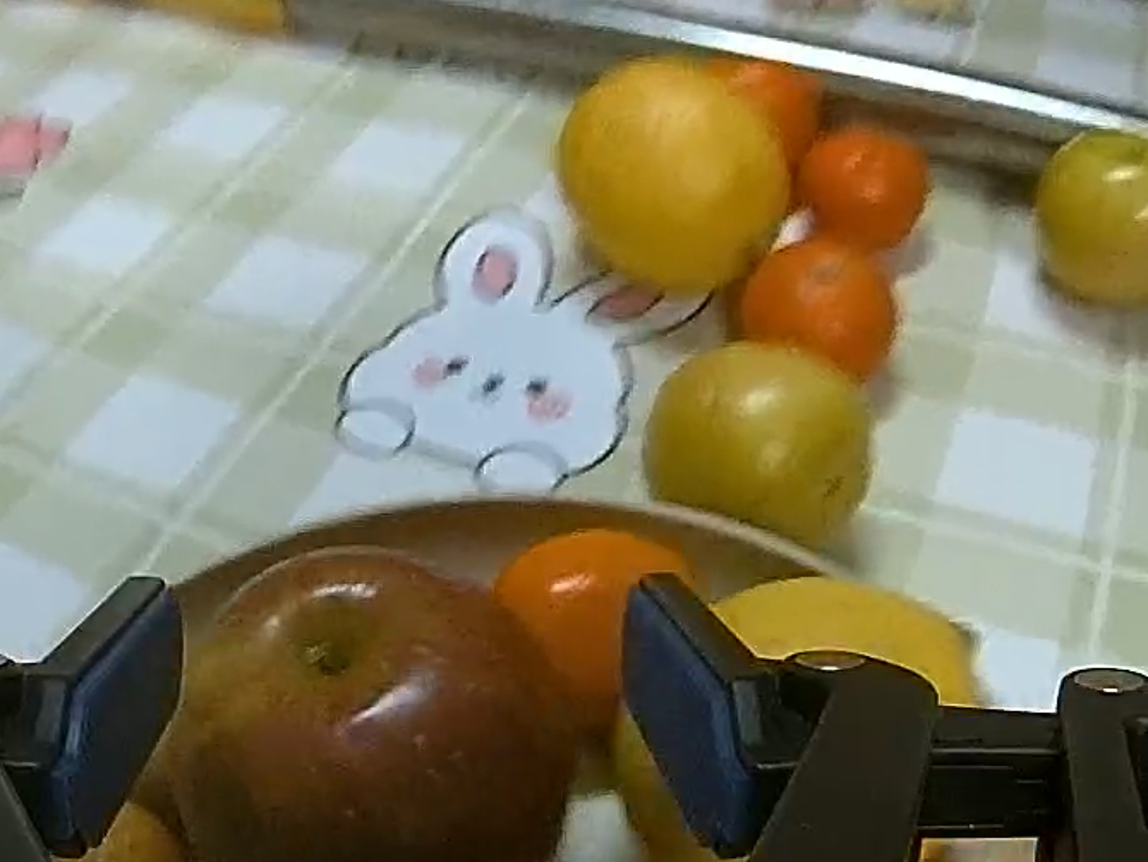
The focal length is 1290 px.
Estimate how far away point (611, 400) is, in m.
0.304
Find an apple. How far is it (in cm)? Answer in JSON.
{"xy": [371, 747], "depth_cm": 13.1}
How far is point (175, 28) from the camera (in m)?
0.484
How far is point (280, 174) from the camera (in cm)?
39.7
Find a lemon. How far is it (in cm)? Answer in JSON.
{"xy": [676, 189], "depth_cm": 30.0}
